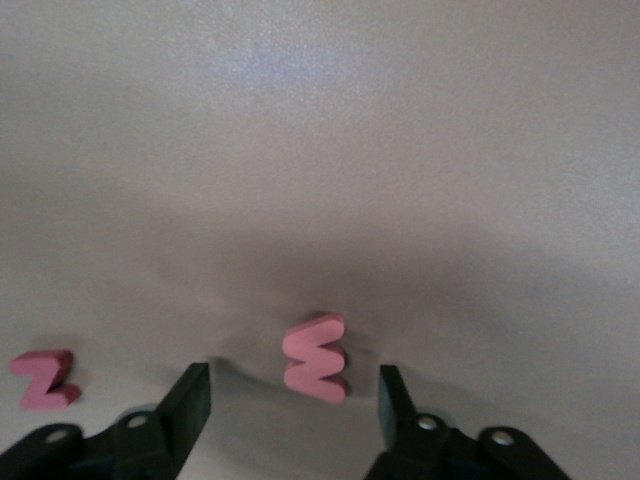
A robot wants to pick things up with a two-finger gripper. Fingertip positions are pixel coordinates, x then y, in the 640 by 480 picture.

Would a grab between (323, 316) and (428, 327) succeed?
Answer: No

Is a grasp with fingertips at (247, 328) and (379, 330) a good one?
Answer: Yes

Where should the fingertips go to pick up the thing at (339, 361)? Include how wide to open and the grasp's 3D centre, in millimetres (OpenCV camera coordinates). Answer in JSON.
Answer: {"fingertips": [[257, 355], [370, 354]], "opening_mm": 46, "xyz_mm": [-4, 46, 157]}

